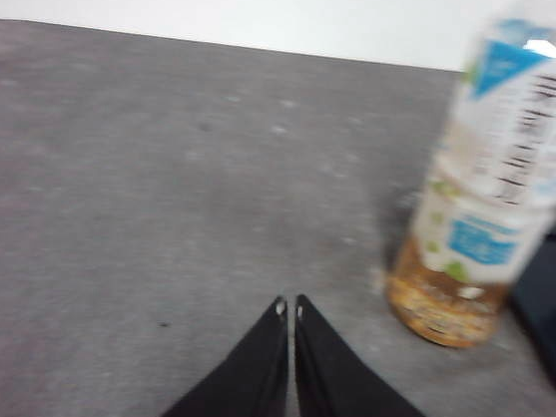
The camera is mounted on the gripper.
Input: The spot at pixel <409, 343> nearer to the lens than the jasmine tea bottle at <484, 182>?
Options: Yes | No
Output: No
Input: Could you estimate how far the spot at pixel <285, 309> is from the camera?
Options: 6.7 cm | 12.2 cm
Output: 12.2 cm
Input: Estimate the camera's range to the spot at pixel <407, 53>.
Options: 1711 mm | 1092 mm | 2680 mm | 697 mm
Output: 697 mm
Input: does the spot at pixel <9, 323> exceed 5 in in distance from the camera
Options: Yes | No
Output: Yes
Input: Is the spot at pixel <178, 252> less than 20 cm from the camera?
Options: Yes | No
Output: No
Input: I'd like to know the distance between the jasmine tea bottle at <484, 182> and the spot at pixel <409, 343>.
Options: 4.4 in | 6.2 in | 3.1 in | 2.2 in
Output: 4.4 in
